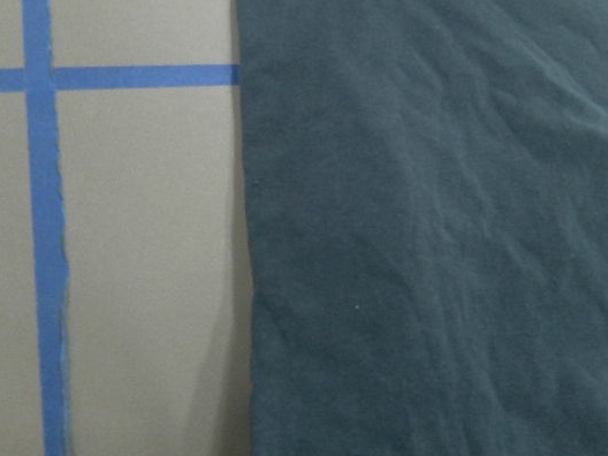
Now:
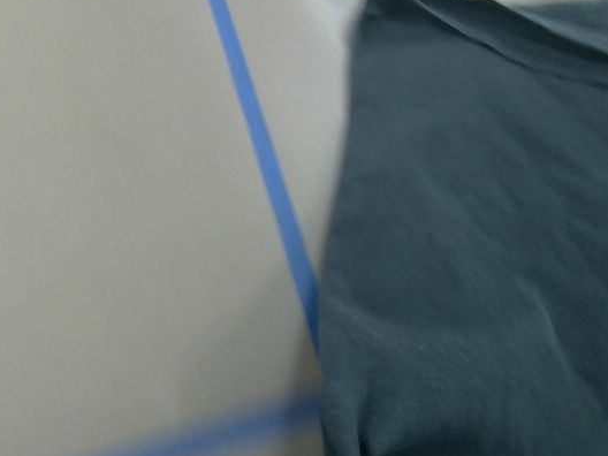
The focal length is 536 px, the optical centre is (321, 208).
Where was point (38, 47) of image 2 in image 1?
out of view
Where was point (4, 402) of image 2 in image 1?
out of view
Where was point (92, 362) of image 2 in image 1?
out of view
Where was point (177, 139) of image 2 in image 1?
out of view
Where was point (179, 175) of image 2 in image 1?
out of view
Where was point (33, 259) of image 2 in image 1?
out of view
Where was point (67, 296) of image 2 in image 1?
out of view
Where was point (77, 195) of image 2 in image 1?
out of view
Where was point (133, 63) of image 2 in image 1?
out of view
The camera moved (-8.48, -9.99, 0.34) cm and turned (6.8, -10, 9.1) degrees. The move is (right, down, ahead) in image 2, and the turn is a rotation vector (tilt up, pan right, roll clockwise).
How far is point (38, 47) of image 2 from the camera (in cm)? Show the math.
In image 1: out of view, so can't triangulate
Depth ≈ 30.9 cm
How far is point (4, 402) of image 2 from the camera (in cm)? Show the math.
In image 1: out of view, so can't triangulate
Depth ≈ 21.1 cm
